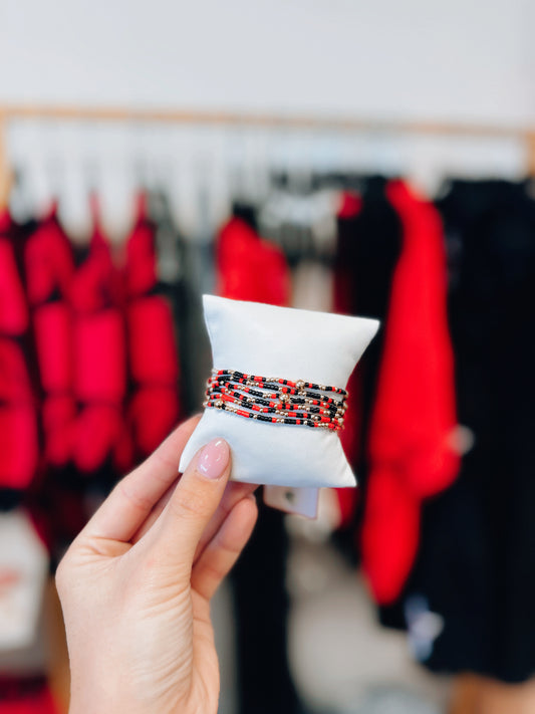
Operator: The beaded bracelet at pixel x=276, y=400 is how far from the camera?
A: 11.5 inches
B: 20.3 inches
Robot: A: 11.5 inches
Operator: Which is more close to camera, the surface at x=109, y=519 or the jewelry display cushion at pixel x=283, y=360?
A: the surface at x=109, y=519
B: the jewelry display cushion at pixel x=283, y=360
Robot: B: the jewelry display cushion at pixel x=283, y=360
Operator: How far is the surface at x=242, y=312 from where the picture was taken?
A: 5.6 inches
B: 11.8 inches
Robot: B: 11.8 inches
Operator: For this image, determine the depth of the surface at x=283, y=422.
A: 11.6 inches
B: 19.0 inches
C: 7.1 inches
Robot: A: 11.6 inches
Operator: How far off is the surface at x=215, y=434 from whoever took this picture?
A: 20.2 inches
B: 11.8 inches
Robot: B: 11.8 inches
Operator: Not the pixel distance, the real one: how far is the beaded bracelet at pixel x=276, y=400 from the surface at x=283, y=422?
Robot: 0.4 inches
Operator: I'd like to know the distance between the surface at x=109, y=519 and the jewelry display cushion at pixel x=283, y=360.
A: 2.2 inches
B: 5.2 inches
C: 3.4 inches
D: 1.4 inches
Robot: B: 5.2 inches
